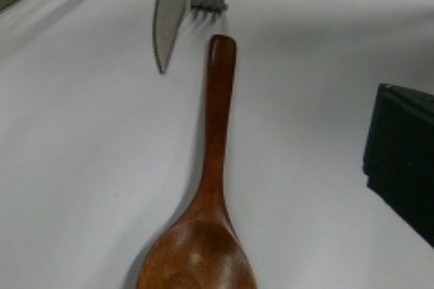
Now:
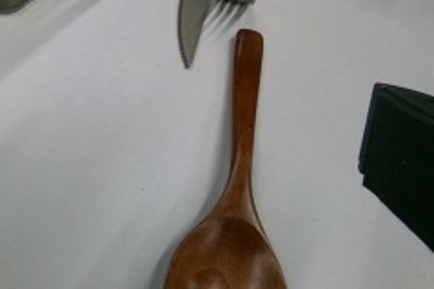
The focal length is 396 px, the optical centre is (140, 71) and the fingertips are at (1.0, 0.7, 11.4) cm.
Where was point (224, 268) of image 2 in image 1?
[195, 270]
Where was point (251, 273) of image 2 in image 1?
[222, 274]
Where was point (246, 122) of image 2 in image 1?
[218, 126]
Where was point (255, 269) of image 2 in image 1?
[225, 271]
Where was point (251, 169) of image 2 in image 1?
[223, 172]
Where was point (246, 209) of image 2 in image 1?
[216, 212]
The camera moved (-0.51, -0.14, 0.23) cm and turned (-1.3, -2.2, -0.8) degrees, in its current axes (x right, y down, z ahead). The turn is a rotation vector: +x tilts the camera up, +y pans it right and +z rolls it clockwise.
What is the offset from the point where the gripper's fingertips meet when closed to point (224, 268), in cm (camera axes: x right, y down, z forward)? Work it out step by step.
In image 1: (195, 270)
Lens distortion: small
Corrected for the turn = (195, 270) rotated by (1.3, 2.2, 0.8) degrees = (207, 261)
Parallax in x = 207 − 224 = -17 px
Pixels from centre = 207 − 140 = 67 px
Depth = (focal length × move right − pixels from centre × move ahead) ÷ parallax = (396 × (-0.51) − 67 × 0.23) ÷ (-17) = (-201.96 − 15.41) ÷ (-17) = -217.37 ÷ (-17) = 12.8 cm
Right of the camera = (x − centre x) × depth ÷ focal length = (224 − 140) × 12.8 ÷ 396 = 2.7 cm
Down from the camera = (y − centre y) × depth ÷ focal length = (268 − 71) × 12.8 ÷ 396 = 6.4 cm
Offset = (right, down, depth) − fingertips = (2.7, 6.4, 12.8) − (1.0, 0.7, 11.4) = (1.7, 5.7, 1.4) cm
If I closed now, would that point be between the fingertips? no
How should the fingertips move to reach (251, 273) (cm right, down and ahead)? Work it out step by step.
In image 1: (222, 274)
Lens distortion: small
Corrected for the turn = (222, 274) rotated by (1.3, 2.2, 0.8) degrees = (234, 266)
Parallax in x = 234 − 251 = -17 px
Pixels from centre = 234 − 140 = 94 px
Depth = (focal length × move right − pixels from centre × move ahead) ÷ parallax = (396 × (-0.51) − 94 × 0.23) ÷ (-17) = (-201.96 − 21.62) ÷ (-17) = -223.58 ÷ (-17) = 13.2 cm
Right of the camera = (x − centre x) × depth ÷ focal length = (251 − 140) × 13.2 ÷ 396 = 3.7 cm
Down from the camera = (y − centre y) × depth ÷ focal length = (273 − 71) × 13.2 ÷ 396 = 6.7 cm
Offset = (right, down, depth) − fingertips = (3.7, 6.7, 13.2) − (1.0, 0.7, 11.4) = (2.7, 6.0, 1.8) cm
If I closed now, would that point be between the fingertips? no
